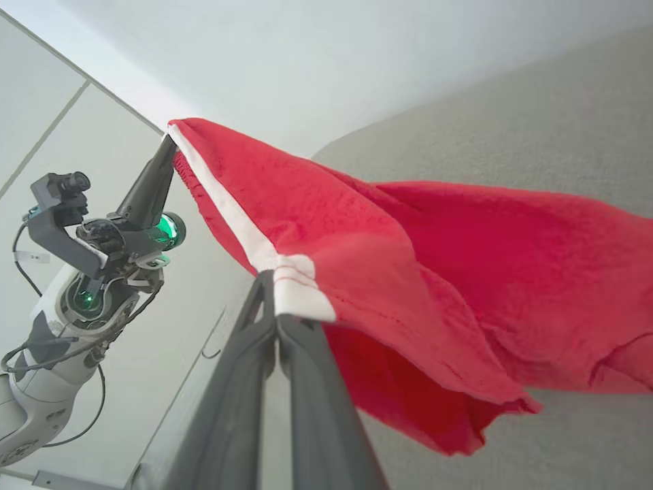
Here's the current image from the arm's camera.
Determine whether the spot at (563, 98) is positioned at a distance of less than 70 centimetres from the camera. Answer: yes
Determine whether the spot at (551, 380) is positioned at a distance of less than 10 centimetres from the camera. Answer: no
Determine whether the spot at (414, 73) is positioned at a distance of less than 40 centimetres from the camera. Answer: no
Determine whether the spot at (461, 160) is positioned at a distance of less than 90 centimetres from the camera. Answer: yes
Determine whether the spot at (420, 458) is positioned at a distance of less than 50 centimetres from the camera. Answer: yes
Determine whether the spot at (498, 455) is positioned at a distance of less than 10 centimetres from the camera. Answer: no
